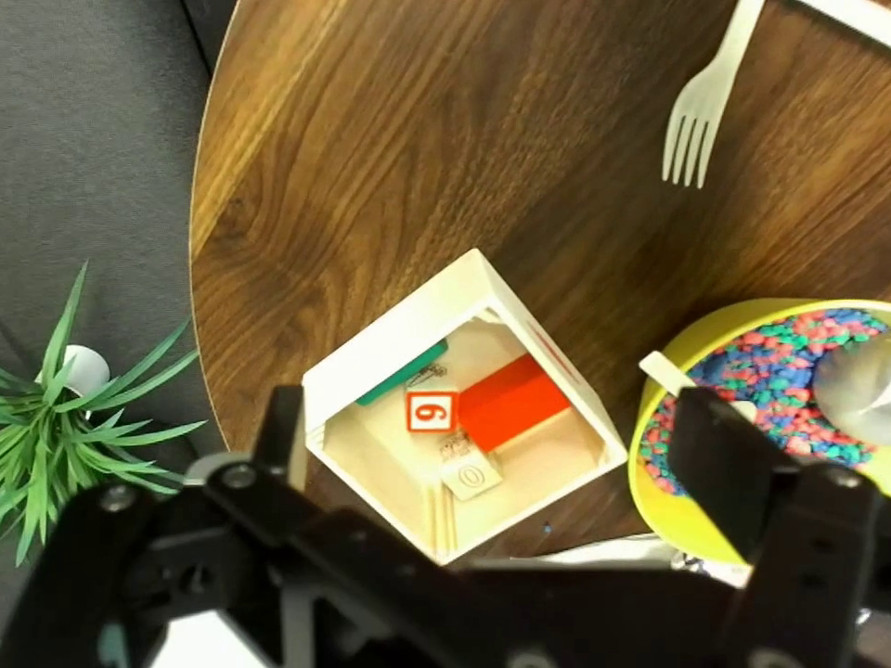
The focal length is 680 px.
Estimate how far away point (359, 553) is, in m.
0.09
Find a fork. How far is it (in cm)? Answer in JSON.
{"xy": [698, 109], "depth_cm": 34.2}
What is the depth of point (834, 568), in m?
0.09
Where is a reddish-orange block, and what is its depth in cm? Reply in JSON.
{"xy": [516, 397], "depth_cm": 38.7}
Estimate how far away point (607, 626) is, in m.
0.08
